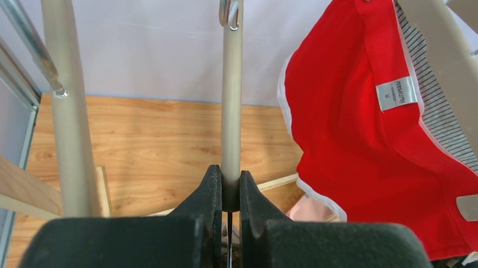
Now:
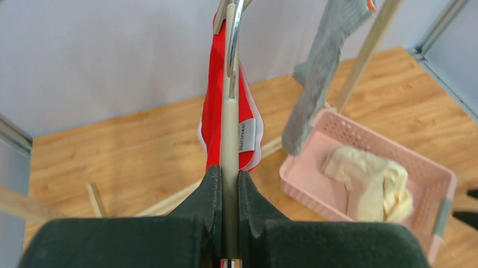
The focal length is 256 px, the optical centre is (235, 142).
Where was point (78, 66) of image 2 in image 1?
[129, 47]
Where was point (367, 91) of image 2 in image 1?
hidden
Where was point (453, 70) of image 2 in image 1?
hidden
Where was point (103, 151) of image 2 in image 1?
[118, 133]
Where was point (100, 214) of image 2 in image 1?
[106, 203]
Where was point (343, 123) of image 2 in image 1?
hidden
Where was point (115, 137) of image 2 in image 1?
[133, 121]
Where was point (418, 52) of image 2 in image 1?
hidden
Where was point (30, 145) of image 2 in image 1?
[38, 100]
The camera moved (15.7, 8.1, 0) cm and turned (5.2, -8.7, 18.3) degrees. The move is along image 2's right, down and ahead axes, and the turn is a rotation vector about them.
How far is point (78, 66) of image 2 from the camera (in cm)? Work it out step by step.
Match in image 1: (129, 47)
Lens distortion: small
Corrected for the turn = (129, 47) rotated by (-5.2, 8.7, -18.3) degrees = (155, 106)
Disparity in x = 155 − 78 = 77 px
Pixels from centre = 155 − 235 = -80 px
Depth = (focal length × move right − pixels from centre × move ahead) ÷ disparity = (256 × 15.7 − (-80) × 0) ÷ 77 = (4019.2 − 0) ÷ 77 = 4019.2 ÷ 77 = 52.2 cm
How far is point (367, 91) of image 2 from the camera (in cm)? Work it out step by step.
Match in image 1: hidden, so can't triangulate
Depth by eye ≈ 71.4 cm
